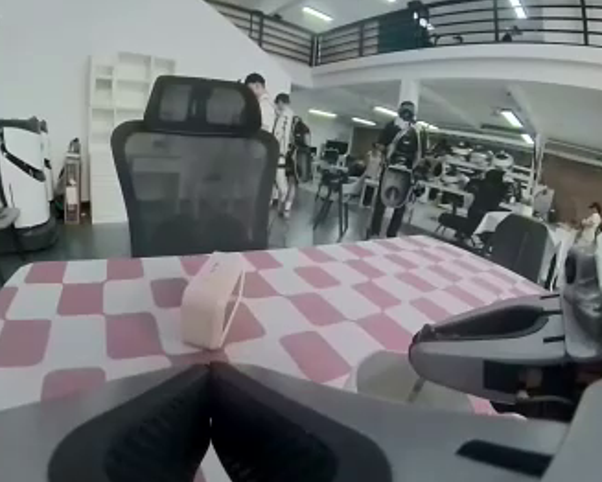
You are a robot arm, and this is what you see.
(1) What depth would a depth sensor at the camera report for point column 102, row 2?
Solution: 6.6 feet
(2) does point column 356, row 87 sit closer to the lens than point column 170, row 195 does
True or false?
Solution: false
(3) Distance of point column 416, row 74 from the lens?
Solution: 15.0 feet
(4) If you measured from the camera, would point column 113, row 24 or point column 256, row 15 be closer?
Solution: point column 113, row 24
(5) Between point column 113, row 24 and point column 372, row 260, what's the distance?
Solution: 12.2 feet
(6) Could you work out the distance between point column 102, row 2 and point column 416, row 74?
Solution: 16.2 feet
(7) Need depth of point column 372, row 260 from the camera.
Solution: 2.4 feet
